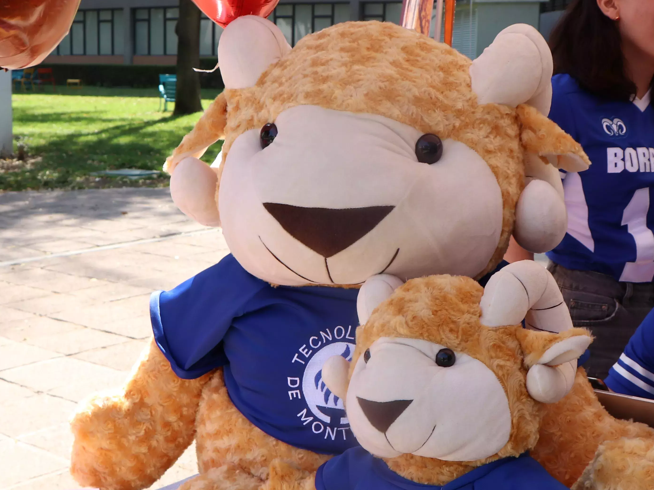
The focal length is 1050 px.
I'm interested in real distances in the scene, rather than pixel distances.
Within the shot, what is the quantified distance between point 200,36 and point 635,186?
2141 centimetres

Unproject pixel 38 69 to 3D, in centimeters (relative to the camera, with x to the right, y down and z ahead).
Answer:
(-963, -586, 3629)

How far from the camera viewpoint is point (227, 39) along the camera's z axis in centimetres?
178

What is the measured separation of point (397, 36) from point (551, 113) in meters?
1.29

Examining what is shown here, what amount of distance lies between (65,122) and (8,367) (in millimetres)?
15548

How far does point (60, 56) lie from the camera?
4258 cm

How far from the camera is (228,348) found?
178 cm

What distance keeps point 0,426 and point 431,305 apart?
3.43 m

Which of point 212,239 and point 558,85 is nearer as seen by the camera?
point 558,85

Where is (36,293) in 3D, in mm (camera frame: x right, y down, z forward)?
(-1824, 307, 6704)

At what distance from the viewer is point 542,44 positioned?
64.8 inches

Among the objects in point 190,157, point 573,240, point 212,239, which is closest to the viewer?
point 190,157

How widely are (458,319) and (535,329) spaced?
192 millimetres

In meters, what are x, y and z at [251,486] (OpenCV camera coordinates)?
(-0.12, 0.39, 1.67)

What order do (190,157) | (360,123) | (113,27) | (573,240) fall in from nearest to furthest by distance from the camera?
(360,123), (190,157), (573,240), (113,27)

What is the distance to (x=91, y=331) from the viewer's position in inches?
230

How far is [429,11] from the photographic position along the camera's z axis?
2.87 meters

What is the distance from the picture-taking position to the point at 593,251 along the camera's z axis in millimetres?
2768

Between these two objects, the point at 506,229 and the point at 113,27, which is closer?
the point at 506,229

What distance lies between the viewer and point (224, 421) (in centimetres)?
178

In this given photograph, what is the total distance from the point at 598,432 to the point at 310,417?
46 cm

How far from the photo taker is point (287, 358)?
5.59ft

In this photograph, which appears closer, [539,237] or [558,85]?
[539,237]
